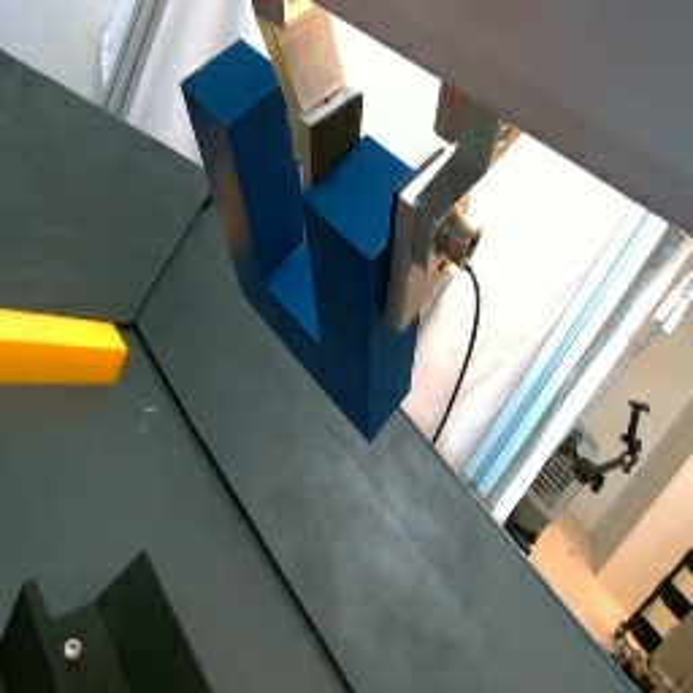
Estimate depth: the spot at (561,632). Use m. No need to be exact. 0.42m
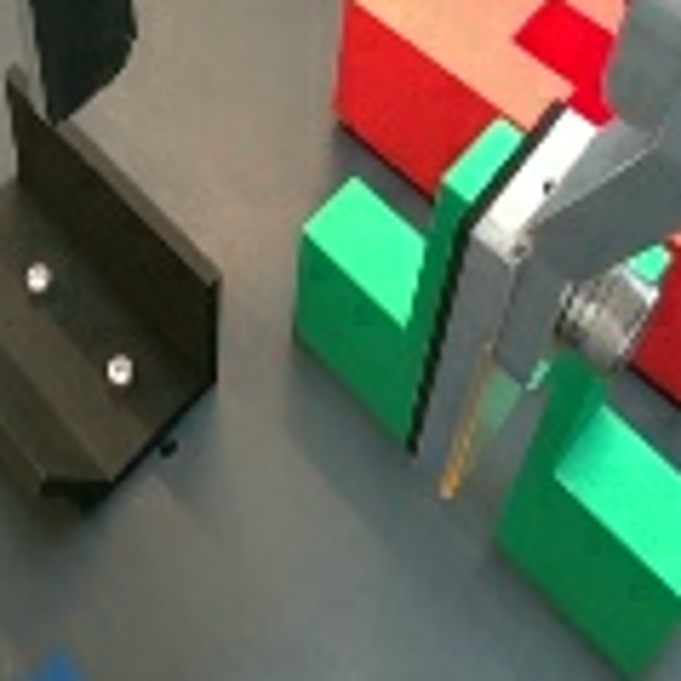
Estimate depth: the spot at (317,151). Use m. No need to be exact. 0.42m
